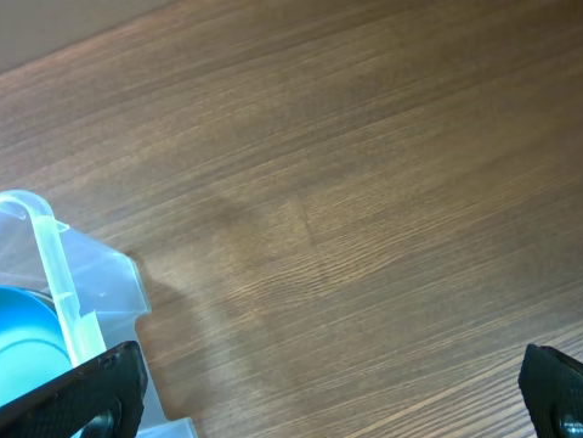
| the blue bowl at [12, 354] left-right relation to gripper | Left |
| L/R of the container at [23, 251] w.r.t. gripper | Left |
| TCP approach distance the blue bowl | 18.5 cm |
| the container at [23, 251] axial distance ahead of gripper | 19.8 cm |
